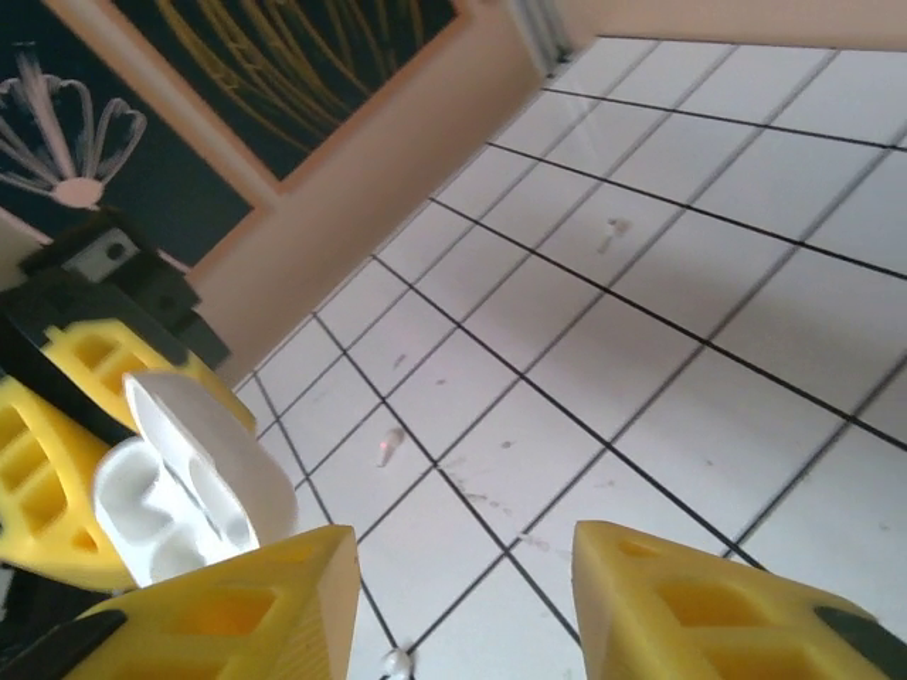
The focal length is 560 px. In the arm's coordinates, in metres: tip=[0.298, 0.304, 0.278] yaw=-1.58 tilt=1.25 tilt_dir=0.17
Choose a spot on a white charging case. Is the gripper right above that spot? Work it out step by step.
White charging case: at (190, 495)
Going straight down, the gripper lands: below the picture
Error right in the picture ≈ -0.064 m
Error up in the picture ≈ 0.022 m
Picture right, in the arm's axes = (cos(yaw), sin(yaw)) = (cos(-1.58), sin(-1.58)) = (-0.009, -1.000)
Picture up, in the arm's axes = (-sin(yaw), cos(yaw)) = (1.000, -0.009)
Move = error right × picture right + error up × picture up = -0.064 × (-0.009, -1.000) + 0.022 × (1.000, -0.009) = (0.023, 0.064) m
Target = tip + move = (0.298, 0.304) + (0.023, 0.064) = (0.321, 0.368) m
Distance to move = √(0.023² + 0.064²) = 0.068 m
Lined up (within 0.02 m)? 0.068 ≥ 0.02, so no
